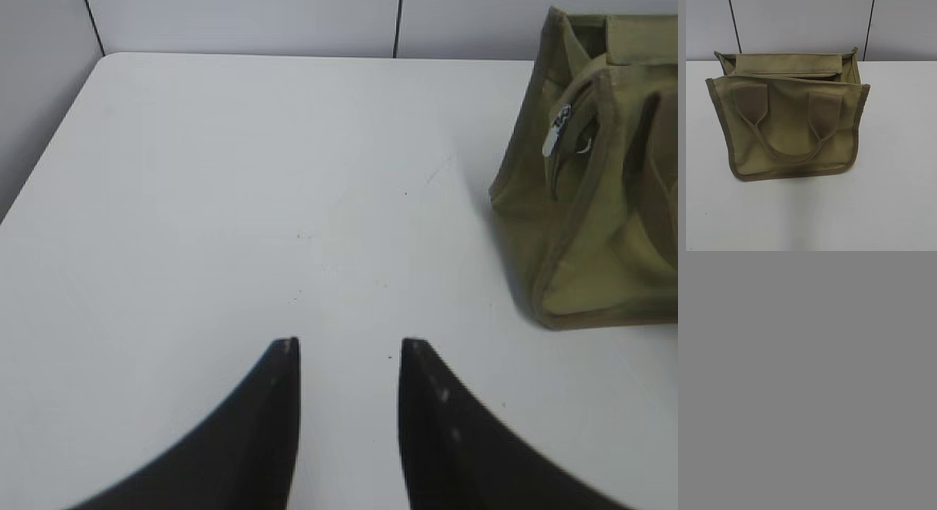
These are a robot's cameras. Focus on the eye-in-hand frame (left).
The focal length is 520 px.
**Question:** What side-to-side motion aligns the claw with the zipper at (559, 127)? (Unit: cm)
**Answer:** 14.9 cm right or so.

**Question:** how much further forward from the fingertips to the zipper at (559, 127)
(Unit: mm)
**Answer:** 269 mm more.

